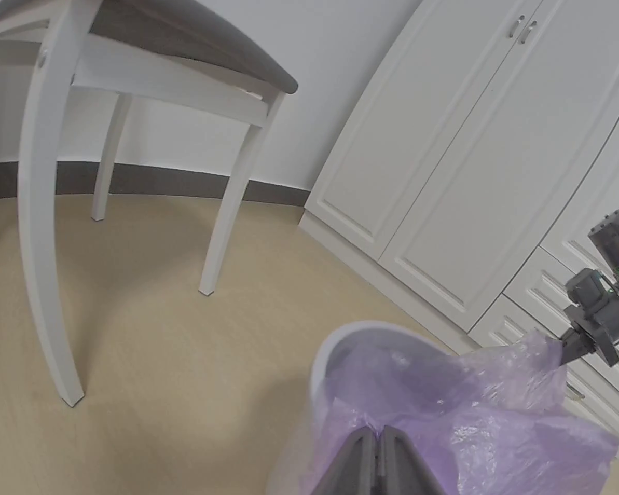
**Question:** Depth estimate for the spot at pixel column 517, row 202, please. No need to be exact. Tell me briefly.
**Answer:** 64 centimetres.

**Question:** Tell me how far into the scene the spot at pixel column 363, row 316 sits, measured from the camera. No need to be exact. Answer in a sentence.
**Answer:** It's 75 centimetres away.

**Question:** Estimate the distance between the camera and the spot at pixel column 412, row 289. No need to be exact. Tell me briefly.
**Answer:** Around 85 centimetres.

